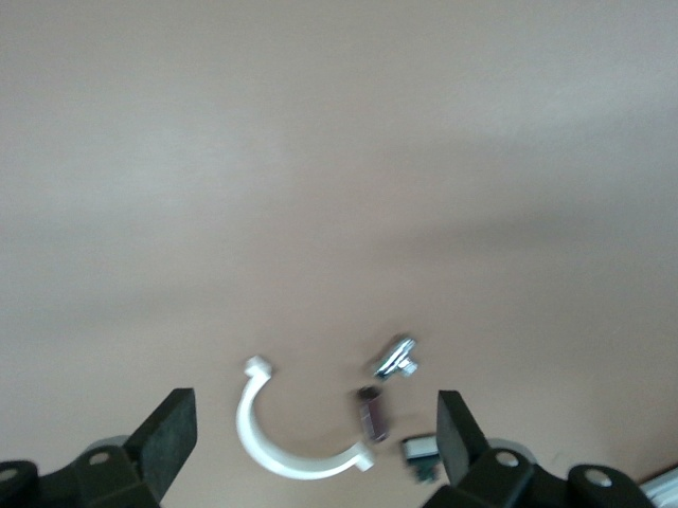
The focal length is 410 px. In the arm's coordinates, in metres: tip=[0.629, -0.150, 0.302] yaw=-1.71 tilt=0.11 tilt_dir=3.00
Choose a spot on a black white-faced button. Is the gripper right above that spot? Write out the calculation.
Black white-faced button: pixel (421, 450)
Going straight down, the gripper lands at: (333, 259)
Offset right in the picture ≈ 0.101 m
Offset up in the picture ≈ -0.239 m
Picture right, in the arm's axes = (cos(yaw), sin(yaw)) = (cos(-1.71), sin(-1.71)) = (-0.139, -0.990)
Picture up, in the arm's axes = (-sin(yaw), cos(yaw)) = (0.990, -0.139)
Move = offset right × picture right + offset up × picture up = 0.101 × (-0.139, -0.990) + (-0.239) × (0.990, -0.139) = (-0.251, -0.067) m
Target = tip + move = (0.629, -0.150) + (-0.251, -0.067) = (0.378, -0.217) m
Distance to move = √((-0.251)² + (-0.067)²) = 0.260 m
Lined up (within 0.02 m)? 0.260 ≥ 0.02, so no
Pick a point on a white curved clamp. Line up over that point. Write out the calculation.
White curved clamp: pixel (267, 456)
Going straight down, the gripper lands at: (333, 259)
Offset right in the picture ≈ -0.088 m
Offset up in the picture ≈ -0.247 m
Picture right, in the arm's axes = (cos(yaw), sin(yaw)) = (cos(-1.71), sin(-1.71)) = (-0.139, -0.990)
Picture up, in the arm's axes = (-sin(yaw), cos(yaw)) = (0.990, -0.139)
Move = offset right × picture right + offset up × picture up = -0.088 × (-0.139, -0.990) + (-0.247) × (0.990, -0.139) = (-0.232, 0.121) m
Target = tip + move = (0.629, -0.150) + (-0.232, 0.121) = (0.397, -0.029) m
Distance to move = √((-0.232)² + 0.121²) = 0.262 m
Lined up before moving (within 0.02 m)? 0.262 ≥ 0.02, so no
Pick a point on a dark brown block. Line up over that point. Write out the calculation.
Dark brown block: pixel (370, 413)
Going straight down, the gripper lands at: (333, 259)
Offset right in the picture ≈ 0.039 m
Offset up in the picture ≈ -0.184 m
Picture right, in the arm's axes = (cos(yaw), sin(yaw)) = (cos(-1.71), sin(-1.71)) = (-0.139, -0.990)
Picture up, in the arm's axes = (-sin(yaw), cos(yaw)) = (0.990, -0.139)
Move = offset right × picture right + offset up × picture up = 0.039 × (-0.139, -0.990) + (-0.184) × (0.990, -0.139) = (-0.188, -0.013) m
Target = tip + move = (0.629, -0.150) + (-0.188, -0.013) = (0.441, -0.163) m
Distance to move = √((-0.188)² + (-0.013)²) = 0.188 m
Lined up before moving (within 0.02 m)? 0.188 ≥ 0.02, so no
